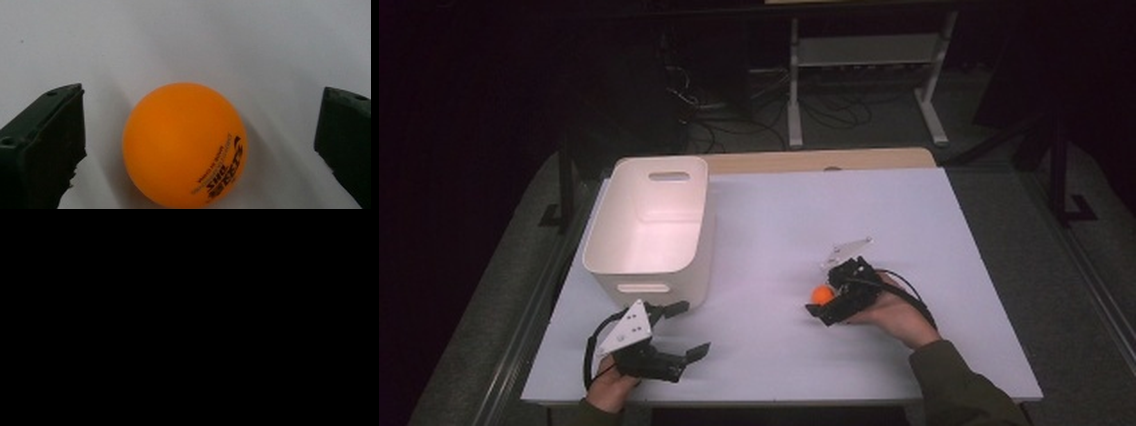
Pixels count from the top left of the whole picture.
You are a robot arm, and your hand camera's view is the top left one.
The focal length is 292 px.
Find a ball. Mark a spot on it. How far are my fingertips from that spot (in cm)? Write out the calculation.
Where the fingertips would meet: pixel (193, 100), depth ~ 11.2 cm
Ball: pixel (185, 145), depth ~ 7.8 cm
Ahead = object depth - fingertip depth = 7.8 - 11.2 = -3.4 cm
Right of the fingertips ~ -0.5 cm
Down from the fingertips ~ 1.0 cm
Distance = sqrt(ahead**2 + right**2 + down**2) = sqrt((-3.4)**2 + (-0.5)**2 + 1.0**2) = 3.6 cm
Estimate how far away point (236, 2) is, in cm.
13.8
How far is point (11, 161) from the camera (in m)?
0.058
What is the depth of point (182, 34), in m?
0.131
